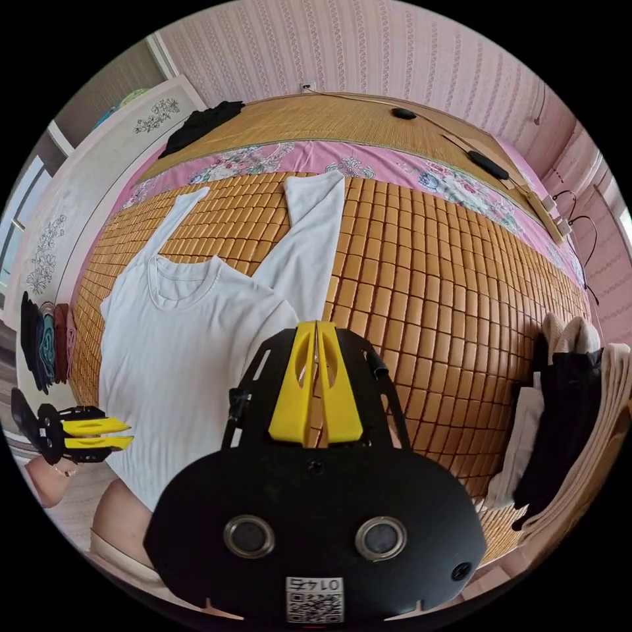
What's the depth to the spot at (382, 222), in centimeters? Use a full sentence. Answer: The spot at (382, 222) sits 23.1 cm from the camera.
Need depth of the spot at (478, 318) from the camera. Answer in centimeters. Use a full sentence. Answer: Looking through the camera, the spot at (478, 318) is about 18.7 cm away.
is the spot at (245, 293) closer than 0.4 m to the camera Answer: Yes
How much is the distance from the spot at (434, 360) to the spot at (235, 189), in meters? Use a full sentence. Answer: A string stretched from the spot at (434, 360) to the spot at (235, 189) would measure 0.431 m.
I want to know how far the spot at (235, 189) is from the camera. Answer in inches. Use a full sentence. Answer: The camera sees the spot at (235, 189) at a depth of 11.2 in.
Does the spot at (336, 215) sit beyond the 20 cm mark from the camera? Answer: Yes
